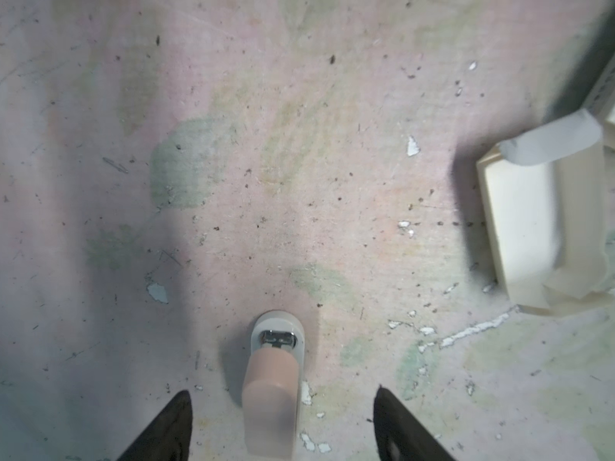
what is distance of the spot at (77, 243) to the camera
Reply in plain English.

It's 0.121 meters away.

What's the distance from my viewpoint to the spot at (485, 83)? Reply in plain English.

Close to 0.108 meters.

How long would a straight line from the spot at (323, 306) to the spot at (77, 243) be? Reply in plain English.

That's roughly 0.130 meters.

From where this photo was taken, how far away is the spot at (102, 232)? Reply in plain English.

I'd estimate 0.120 meters.

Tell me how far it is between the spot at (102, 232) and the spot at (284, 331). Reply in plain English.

About 0.103 meters apart.

